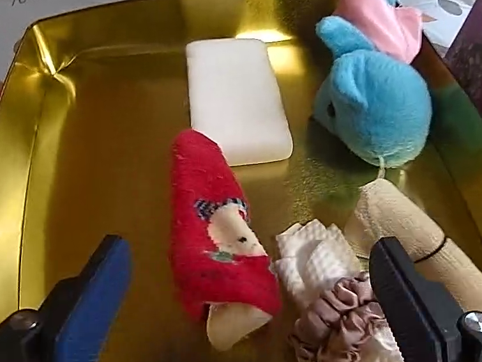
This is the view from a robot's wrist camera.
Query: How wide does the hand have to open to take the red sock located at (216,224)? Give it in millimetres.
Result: 40
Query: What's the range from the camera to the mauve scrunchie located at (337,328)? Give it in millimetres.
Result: 147
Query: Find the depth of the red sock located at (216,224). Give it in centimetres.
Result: 17.6
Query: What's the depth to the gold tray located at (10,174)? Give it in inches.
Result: 8.0
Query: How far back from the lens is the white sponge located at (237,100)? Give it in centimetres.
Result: 24.1
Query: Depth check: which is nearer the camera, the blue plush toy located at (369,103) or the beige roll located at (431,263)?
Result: beige roll
